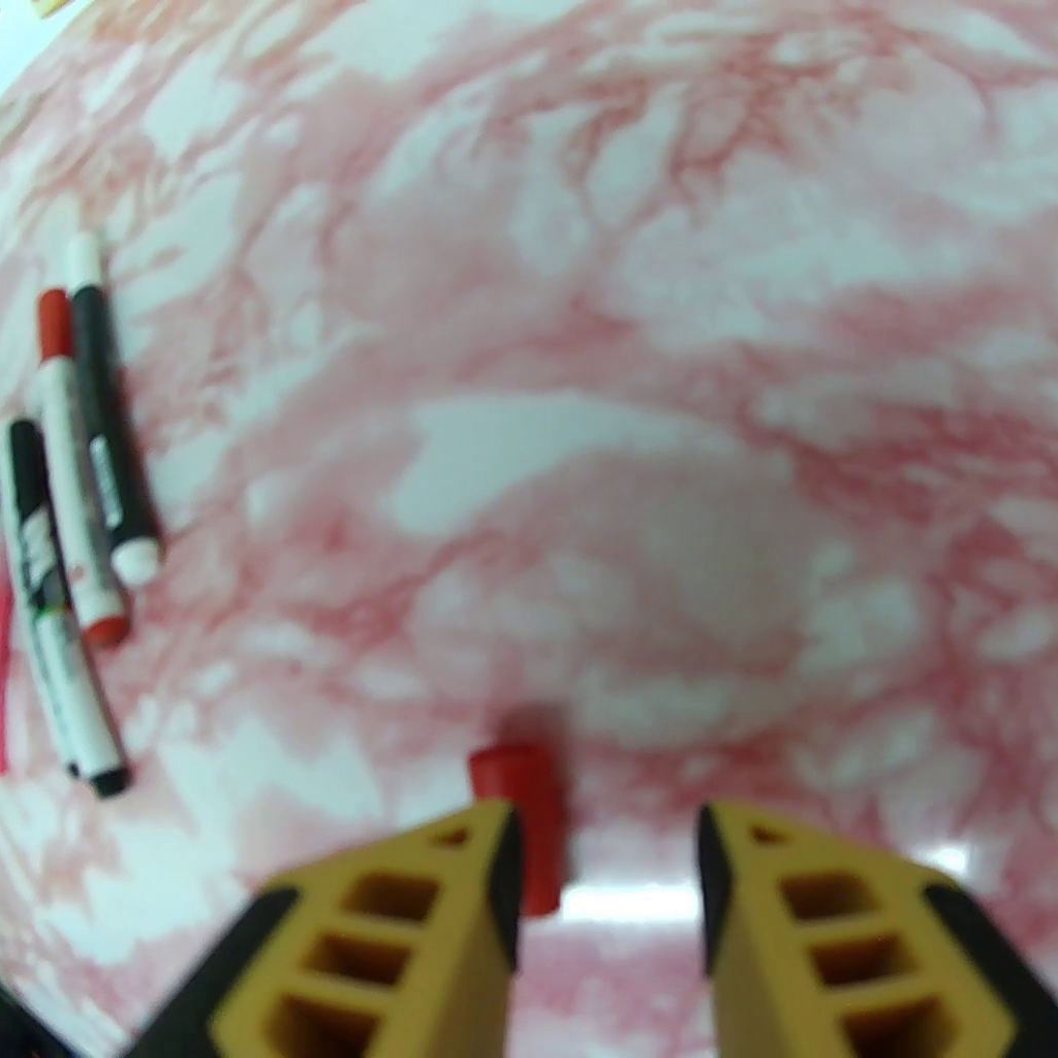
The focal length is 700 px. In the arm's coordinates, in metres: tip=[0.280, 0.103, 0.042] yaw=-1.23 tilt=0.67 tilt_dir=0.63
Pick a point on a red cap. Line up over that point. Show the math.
Red cap: pixel (521, 773)
Spot straight below the gripper: (671, 772)
Offset right in the image ≈ -0.028 m
Offset up in the image ≈ 0.001 m
Image right, in the arm's axes = (cos(yaw), sin(yaw)) = (cos(-1.23), sin(-1.23)) = (0.334, -0.942)
Image up, in the arm's axes = (-sin(yaw), cos(yaw)) = (0.942, 0.334)
Move = offset right * image right + offset up * image up = -0.028 * (0.334, -0.942) + 0.001 * (0.942, 0.334) = (-0.008, 0.027) m
Goal = tip + move = (0.280, 0.103) + (-0.008, 0.027) = (0.272, 0.130) m
Length of the move = sqrt((-0.008)^2 + 0.027^2) = 0.028 m
Lined up to begin with (within 0.02 m)? 0.028 >= 0.02, so no
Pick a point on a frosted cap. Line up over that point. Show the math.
Frosted cap: pixel (85, 266)
Spot straight below the gripper: (671, 772)
Offset right in the image ≈ -0.206 m
Offset up in the image ≈ 0.149 m
Image right, in the arm's axes = (cos(yaw), sin(yaw)) = (cos(-1.23), sin(-1.23)) = (0.334, -0.942)
Image up, in the arm's axes = (-sin(yaw), cos(yaw)) = (0.942, 0.334)
Move = offset right * image right + offset up * image up = -0.206 * (0.334, -0.942) + 0.149 * (0.942, 0.334) = (0.072, 0.244) m
Goal = tip + move = (0.280, 0.103) + (0.072, 0.244) = (0.352, 0.347) m
Length of the move = sqrt(0.072^2 + 0.244^2) = 0.254 m
Lined up to begin with (within 0.02 m)? 0.254 >= 0.02, so no
